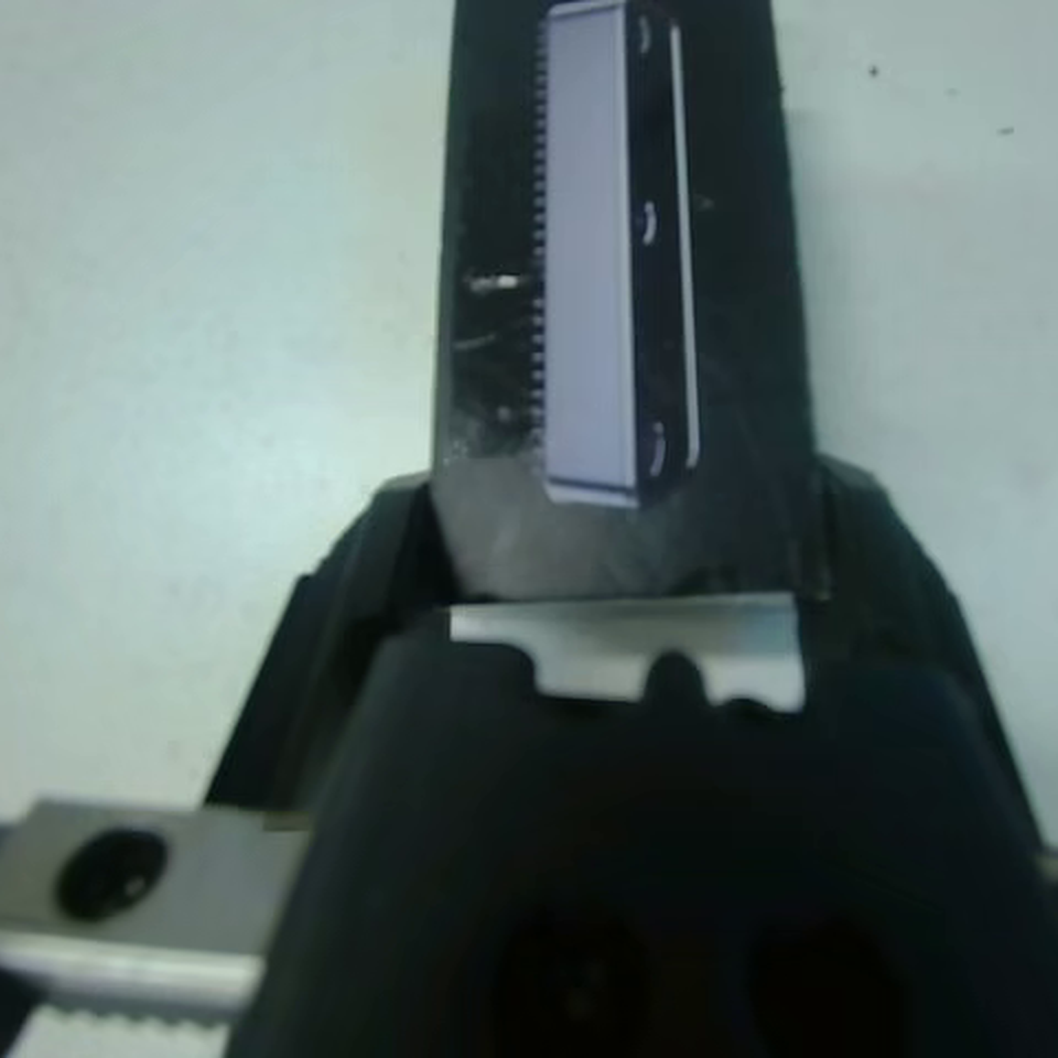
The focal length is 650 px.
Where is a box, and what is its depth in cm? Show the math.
Position in the image: (624, 408)
Edges: (439, 299), (799, 299)
Size in the image = 799 - 439 = 360 px
Actual size: about 5.8 cm
Depth = focal length * actual size / size in the image = 650 * 5.8 / 360 = 10.5 cm
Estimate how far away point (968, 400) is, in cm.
13.7
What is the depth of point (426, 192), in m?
0.14
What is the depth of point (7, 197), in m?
0.14
